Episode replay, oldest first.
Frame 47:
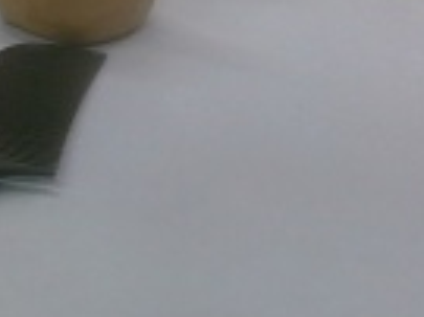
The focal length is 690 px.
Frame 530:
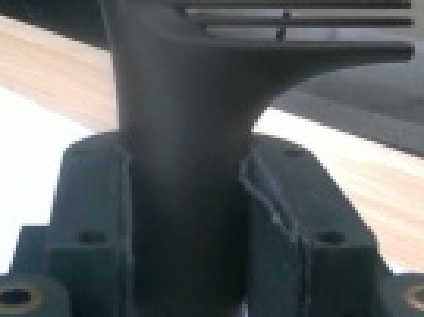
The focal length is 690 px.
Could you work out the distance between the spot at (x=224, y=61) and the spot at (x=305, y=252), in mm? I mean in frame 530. 26
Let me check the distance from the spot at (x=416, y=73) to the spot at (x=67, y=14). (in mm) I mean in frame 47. 164
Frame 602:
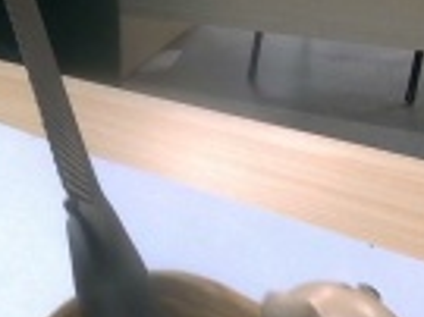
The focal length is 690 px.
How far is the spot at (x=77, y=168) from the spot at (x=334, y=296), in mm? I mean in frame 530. 39
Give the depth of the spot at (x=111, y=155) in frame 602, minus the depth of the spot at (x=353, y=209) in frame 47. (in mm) 155
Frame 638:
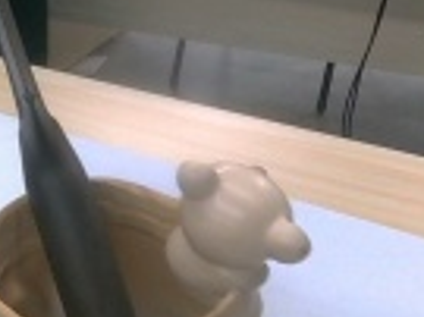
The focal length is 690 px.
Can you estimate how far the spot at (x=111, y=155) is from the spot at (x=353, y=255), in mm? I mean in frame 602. 168
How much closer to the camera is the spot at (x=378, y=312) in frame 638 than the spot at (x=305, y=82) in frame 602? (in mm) 1586
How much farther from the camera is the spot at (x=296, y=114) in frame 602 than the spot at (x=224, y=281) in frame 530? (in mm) 1636
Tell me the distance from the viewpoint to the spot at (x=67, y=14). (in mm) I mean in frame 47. 314
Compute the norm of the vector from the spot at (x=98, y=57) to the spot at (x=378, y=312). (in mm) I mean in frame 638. 1840
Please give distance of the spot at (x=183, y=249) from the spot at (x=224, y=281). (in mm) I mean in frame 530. 8
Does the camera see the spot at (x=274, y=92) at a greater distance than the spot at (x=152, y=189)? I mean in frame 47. yes
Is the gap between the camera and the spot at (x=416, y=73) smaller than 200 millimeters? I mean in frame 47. no
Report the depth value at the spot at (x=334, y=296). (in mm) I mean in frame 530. 78
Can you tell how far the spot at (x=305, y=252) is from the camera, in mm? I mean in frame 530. 77
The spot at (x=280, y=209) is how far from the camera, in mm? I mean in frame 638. 163
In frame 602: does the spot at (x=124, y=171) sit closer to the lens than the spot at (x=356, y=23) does yes
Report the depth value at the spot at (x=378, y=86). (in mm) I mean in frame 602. 1813
